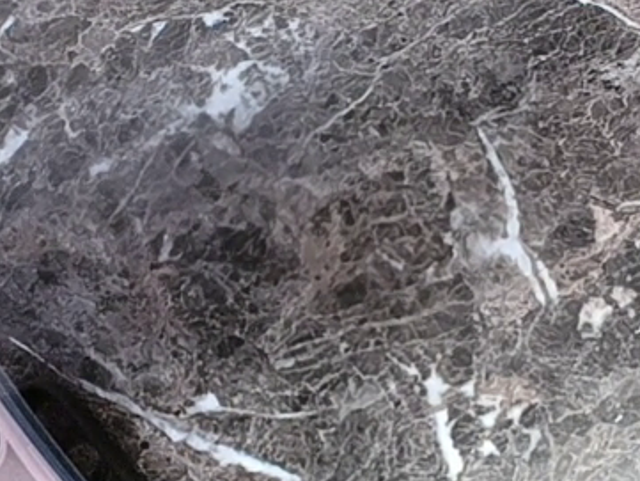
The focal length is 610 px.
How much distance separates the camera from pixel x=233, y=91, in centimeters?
22.3 cm.
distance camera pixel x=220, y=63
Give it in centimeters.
22.5 cm.
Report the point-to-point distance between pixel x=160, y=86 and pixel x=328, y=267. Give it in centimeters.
9.4 cm.
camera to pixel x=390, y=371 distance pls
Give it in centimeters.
20.6 cm.
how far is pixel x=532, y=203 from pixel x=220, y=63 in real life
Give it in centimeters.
13.0 cm.
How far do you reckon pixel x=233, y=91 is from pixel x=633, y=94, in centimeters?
16.5 cm.
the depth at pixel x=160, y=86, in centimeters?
22.3 cm.
